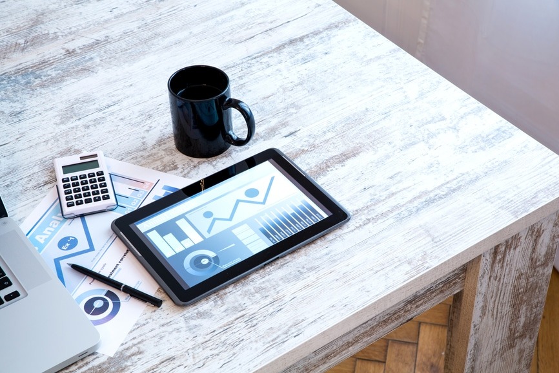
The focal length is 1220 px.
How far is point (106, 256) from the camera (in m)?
1.594
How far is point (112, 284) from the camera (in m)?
1.542
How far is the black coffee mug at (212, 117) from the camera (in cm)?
169.4
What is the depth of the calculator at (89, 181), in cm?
166.2
